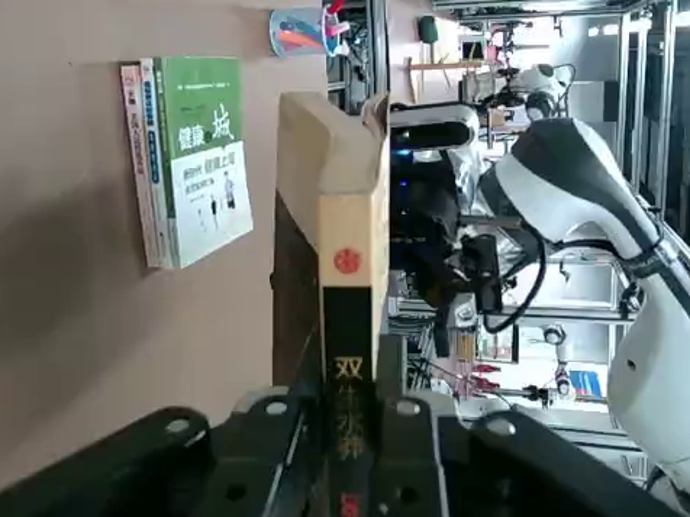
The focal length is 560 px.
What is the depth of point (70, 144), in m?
0.528
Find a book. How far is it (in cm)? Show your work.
Position in the image: (129, 71)
Opposite edges: (129, 66), (150, 265)
Size in the image = √((150 - 129)² + (265 - 66)²) = 200 px
Physical size ≈ 22.3 cm
Distance = focal length · physical size / size in the image = 560 · 22.3 / 200 = 62.4 cm
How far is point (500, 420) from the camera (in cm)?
10.3
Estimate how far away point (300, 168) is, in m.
0.165
